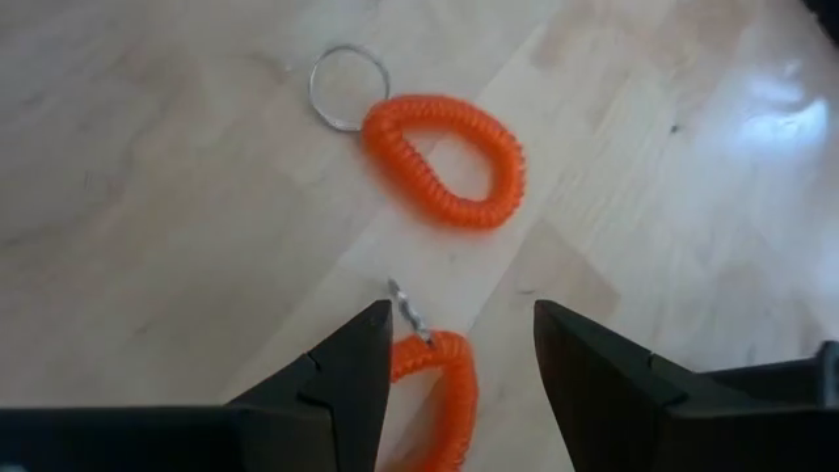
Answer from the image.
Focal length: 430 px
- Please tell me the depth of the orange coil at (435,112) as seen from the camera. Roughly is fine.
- About 14 cm.
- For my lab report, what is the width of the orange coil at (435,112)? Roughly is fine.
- About 6 cm.
